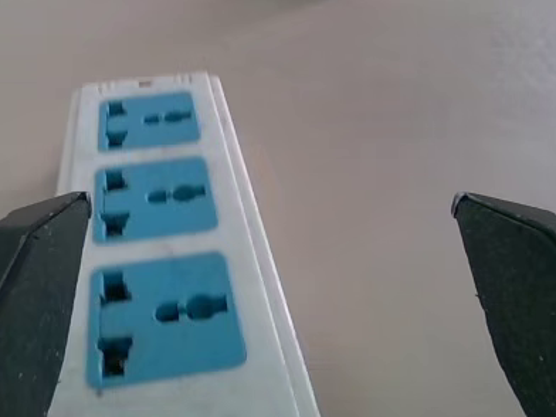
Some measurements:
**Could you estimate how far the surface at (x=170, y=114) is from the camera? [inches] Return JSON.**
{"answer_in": 7.2}

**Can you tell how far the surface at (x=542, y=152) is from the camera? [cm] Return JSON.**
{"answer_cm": 22.6}

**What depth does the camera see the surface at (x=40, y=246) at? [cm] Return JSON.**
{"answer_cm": 7.6}

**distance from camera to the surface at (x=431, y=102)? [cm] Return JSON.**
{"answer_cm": 25.3}

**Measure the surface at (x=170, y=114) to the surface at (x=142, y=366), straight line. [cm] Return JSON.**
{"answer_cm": 9.5}

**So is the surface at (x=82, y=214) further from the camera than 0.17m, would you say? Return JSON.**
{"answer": false}

